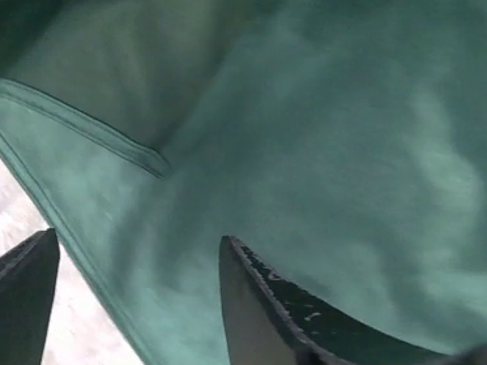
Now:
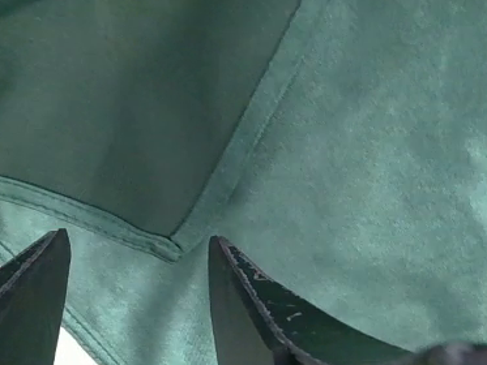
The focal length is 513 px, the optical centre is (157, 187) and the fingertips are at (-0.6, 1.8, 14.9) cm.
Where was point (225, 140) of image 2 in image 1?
[211, 73]
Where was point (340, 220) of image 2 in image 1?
[298, 157]
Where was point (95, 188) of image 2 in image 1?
[100, 104]
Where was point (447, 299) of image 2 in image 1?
[391, 243]
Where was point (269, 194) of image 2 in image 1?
[240, 125]
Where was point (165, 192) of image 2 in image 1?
[156, 111]
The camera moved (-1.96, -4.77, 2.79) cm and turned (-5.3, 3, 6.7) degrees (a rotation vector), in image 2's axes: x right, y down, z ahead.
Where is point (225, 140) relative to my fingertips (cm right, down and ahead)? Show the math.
Match in image 1: (211, 73)
Lens distortion: small
Without the rotation = (211, 73) rotated by (5.3, -3, -6.7) degrees = (168, 18)
Shift in y = 18 - 140 = -122 px
Pixels from centre = 18 - 187 = -169 px
Depth = (focal length * move down - pixels from centre * move ahead) / shift = (513 * (-4.77) - (-169) * 2.79) / (-122) = (-2447.01 - (-471.51)) / (-122) = -1975.5 / (-122) = 16.2 cm
Right of the camera = (x - centre x) * depth / focal length = (225 - 157) * 16.2 / 513 = 2.1 cm
Down from the camera = (y - centre y) * depth / focal length = (140 - 187) * 16.2 / 513 = -1.5 cm
Offset = (right, down, depth) - fingertips = (2.1, -1.5, 16.2) - (-0.6, 1.8, 14.9) = (2.7, -3.3, 1.3) cm
Between the fingers? no
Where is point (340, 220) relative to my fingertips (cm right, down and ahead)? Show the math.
Match in image 1: (298, 157)
Lens distortion: small
Without the rotation = (298, 157) rotated by (5.3, -3, -6.7) degrees = (264, 95)
Shift in y = 95 - 220 = -125 px
Pixels from centre = 95 - 187 = -92 px
Depth = (focal length * move down - pixels from centre * move ahead) / shift = (513 * (-4.77) - (-92) * 2.79) / (-125) = (-2447.01 - (-256.68)) / (-125) = -2190.33 / (-125) = 17.5 cm
Right of the camera = (x - centre x) * depth / focal length = (340 - 157) * 17.5 / 513 = 6.2 cm
Down from the camera = (y - centre y) * depth / focal length = (220 - 187) * 17.5 / 513 = 1.1 cm
Offset = (right, down, depth) - fingertips = (6.2, 1.1, 17.5) - (-0.6, 1.8, 14.9) = (6.8, -0.7, 2.6) cm
Between the fingers? no
